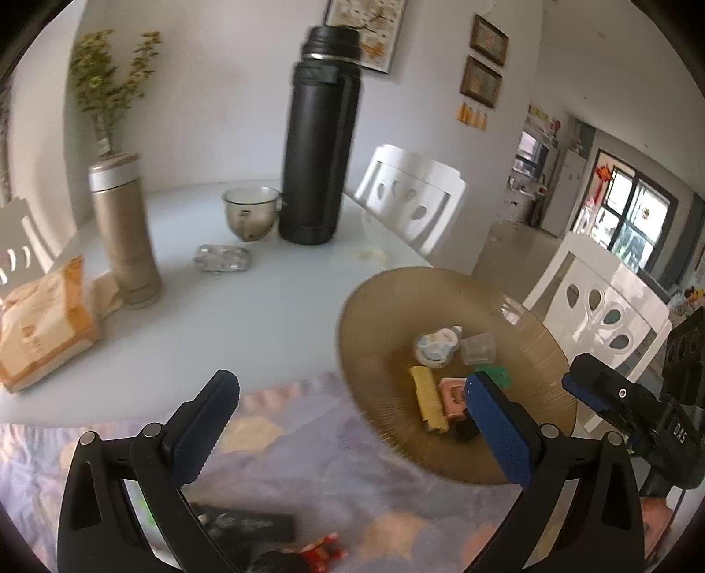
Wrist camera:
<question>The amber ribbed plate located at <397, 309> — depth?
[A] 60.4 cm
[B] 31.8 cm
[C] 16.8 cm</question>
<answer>B</answer>
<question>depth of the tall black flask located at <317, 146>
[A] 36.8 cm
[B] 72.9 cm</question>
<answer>A</answer>
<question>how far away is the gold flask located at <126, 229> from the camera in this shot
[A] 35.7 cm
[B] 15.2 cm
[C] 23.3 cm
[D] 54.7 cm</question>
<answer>C</answer>
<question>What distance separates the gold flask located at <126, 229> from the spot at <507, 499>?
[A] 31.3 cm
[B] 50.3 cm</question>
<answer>B</answer>
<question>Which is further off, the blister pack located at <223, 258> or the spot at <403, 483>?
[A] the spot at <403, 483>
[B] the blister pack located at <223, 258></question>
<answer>B</answer>
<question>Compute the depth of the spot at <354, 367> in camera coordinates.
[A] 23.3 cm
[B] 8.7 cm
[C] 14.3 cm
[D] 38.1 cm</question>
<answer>A</answer>
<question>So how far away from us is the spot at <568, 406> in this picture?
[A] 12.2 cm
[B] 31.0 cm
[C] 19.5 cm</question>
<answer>C</answer>
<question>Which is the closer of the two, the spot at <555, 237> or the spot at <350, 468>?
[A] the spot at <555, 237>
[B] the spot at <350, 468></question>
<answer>B</answer>
